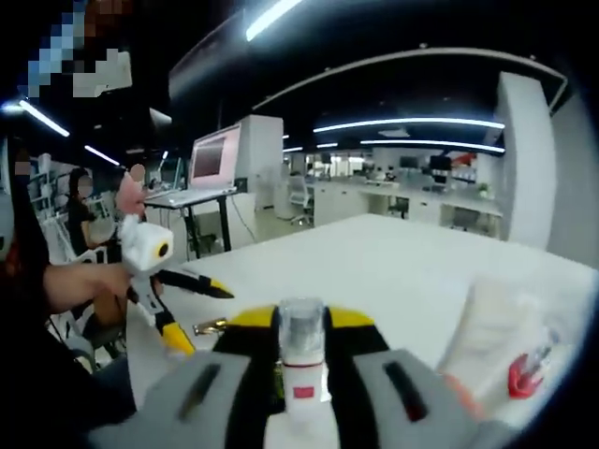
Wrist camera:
1. Is the surface at 370,244 further away from the camera than the surface at 356,233?
A. No
B. Yes
A. No
2. What distance separates the surface at 157,310 from the camera?
A. 14.0 inches
B. 6.8 inches
C. 3.3 inches
D. 1.6 inches
B. 6.8 inches
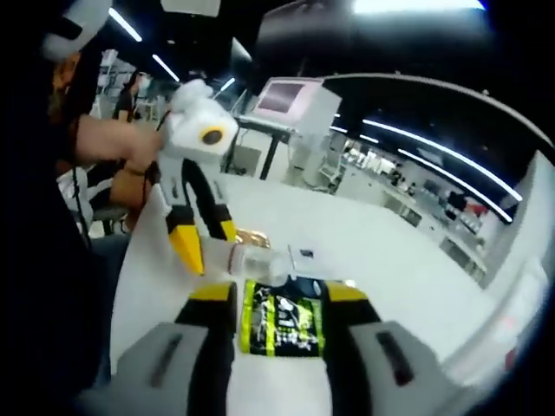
3. Is the surface at 351,152 further away from the camera than the surface at 375,117?
A. Yes
B. No
A. Yes
4. What distance separates the surface at 163,302 from the camera?
A. 5.1 inches
B. 22.7 inches
C. 10.7 inches
A. 5.1 inches
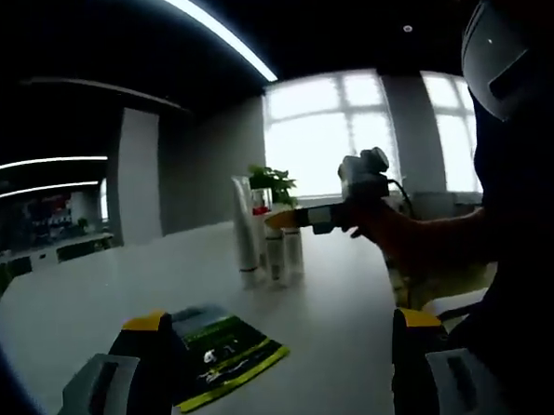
5. Is the surface at 331,337 further away from the camera than the surface at 353,185?
A. No
B. Yes
A. No
6. What distance separates the surface at 277,148 from the camera?
A. 99.5 inches
B. 160.0 inches
C. 257.5 inches
A. 99.5 inches
